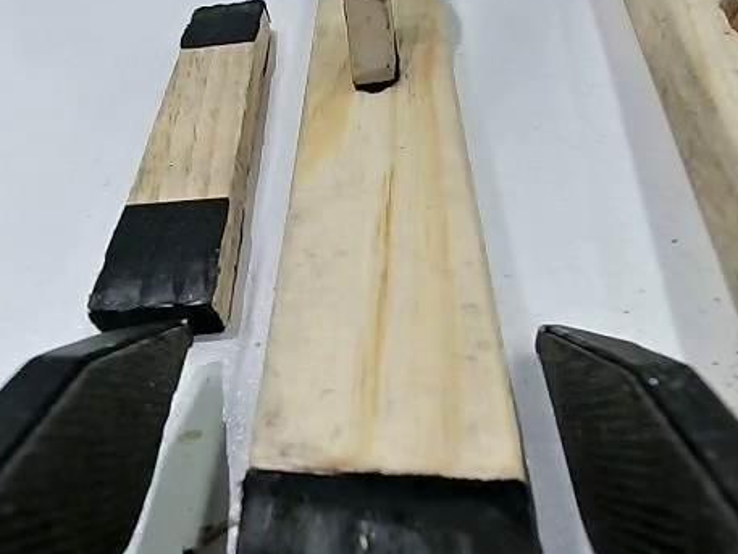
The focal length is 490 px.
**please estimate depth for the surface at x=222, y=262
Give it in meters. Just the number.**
0.117

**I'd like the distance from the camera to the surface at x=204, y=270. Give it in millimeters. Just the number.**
114

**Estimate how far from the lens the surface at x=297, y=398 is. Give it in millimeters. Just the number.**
82

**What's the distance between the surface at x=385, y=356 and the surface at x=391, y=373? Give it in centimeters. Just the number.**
0.4

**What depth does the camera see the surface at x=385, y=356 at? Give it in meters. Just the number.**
0.086

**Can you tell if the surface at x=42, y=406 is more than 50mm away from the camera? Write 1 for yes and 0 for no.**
1

